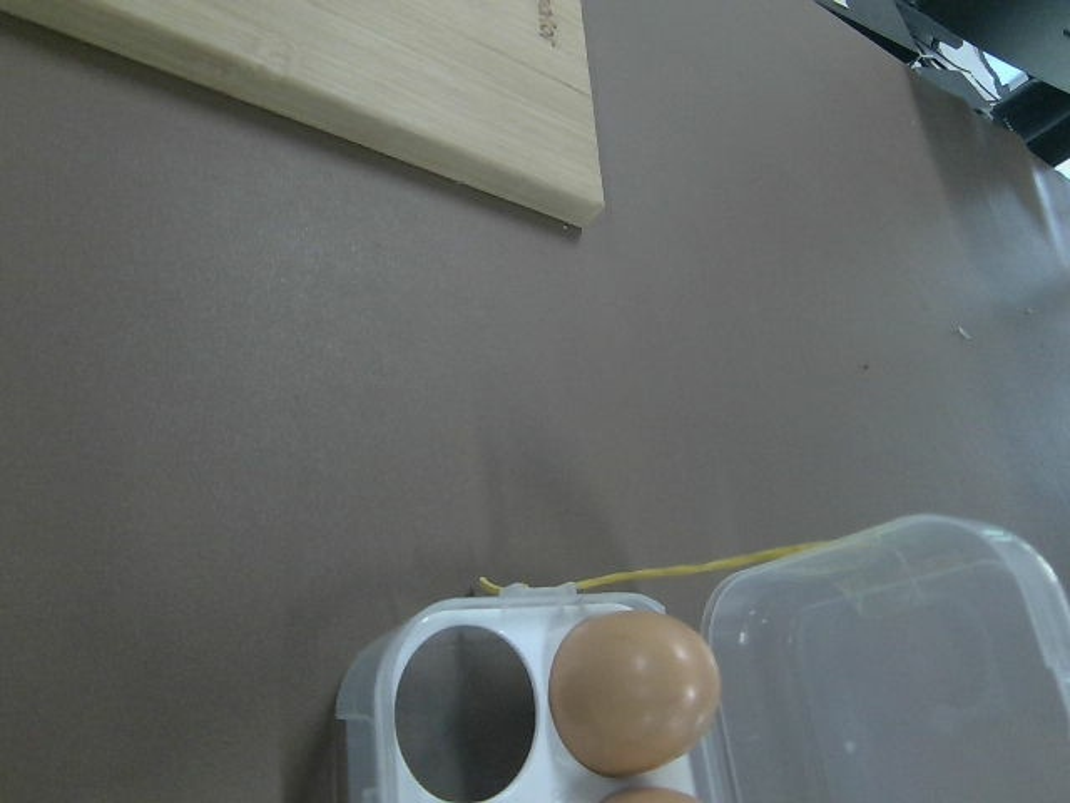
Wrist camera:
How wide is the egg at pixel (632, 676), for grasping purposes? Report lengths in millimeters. I'd put it at 46mm.
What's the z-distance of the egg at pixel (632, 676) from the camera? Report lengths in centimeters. About 20.3cm from the camera.
